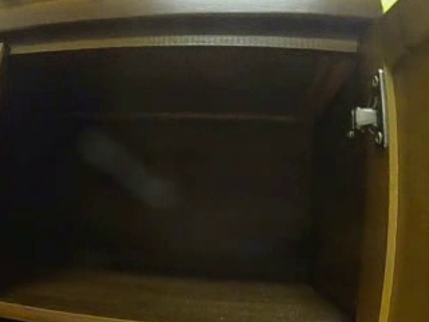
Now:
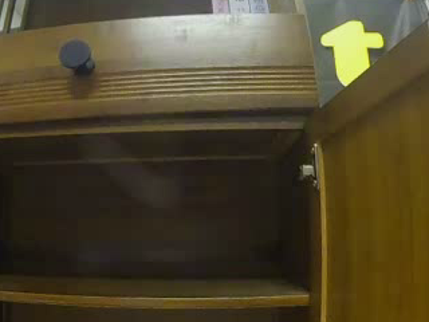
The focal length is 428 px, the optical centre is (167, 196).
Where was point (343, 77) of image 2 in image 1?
hidden
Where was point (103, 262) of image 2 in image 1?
[80, 245]
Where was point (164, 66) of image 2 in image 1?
out of view
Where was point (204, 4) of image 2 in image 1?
out of view
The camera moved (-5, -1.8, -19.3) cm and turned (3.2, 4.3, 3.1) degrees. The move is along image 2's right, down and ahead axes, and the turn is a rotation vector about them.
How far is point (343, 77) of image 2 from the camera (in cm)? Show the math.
Same point in image 1: hidden, so can't triangulate
Estimated depth ≈ 115.3 cm
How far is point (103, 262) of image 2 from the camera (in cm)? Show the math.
Same point in image 1: (80, 245)
Lens distortion: too large to triangulate
Estimated depth ≈ 81.3 cm
